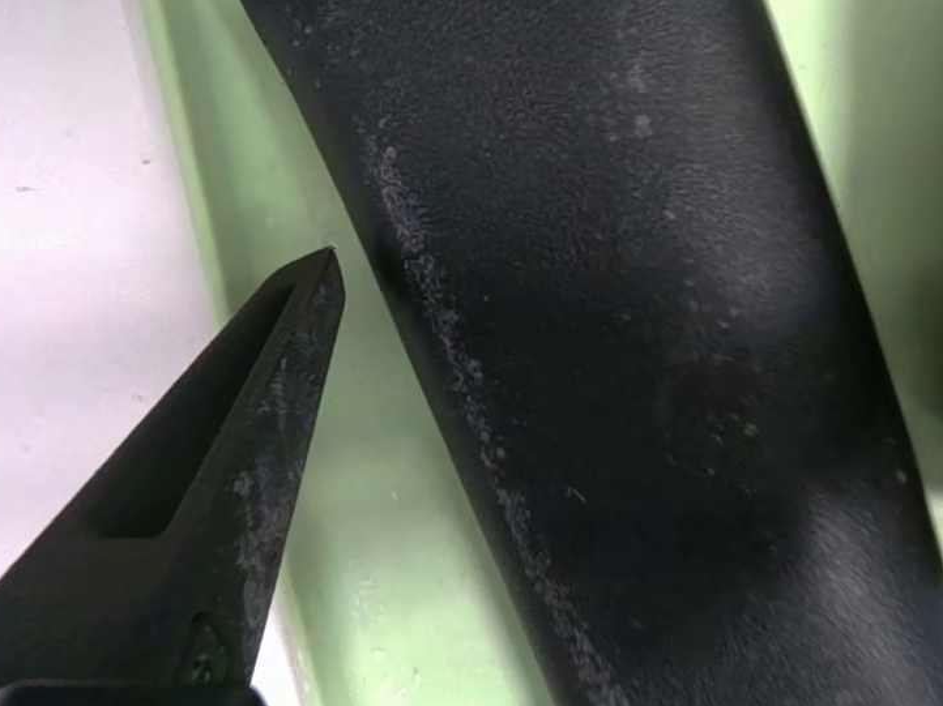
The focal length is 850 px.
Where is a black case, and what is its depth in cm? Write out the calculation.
Location: (601, 290)
Endpoints: (423, 388), (844, 239)
Size in pixels = √((844 - 423)² + (388 - 239)²) = 447 px
True size ≈ 6.9 cm
Depth = focal length × true size / size in pixels = 850 × 6.9 / 447 = 13.1 cm
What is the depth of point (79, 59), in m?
0.15
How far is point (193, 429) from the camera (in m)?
0.09
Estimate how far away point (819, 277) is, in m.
0.13
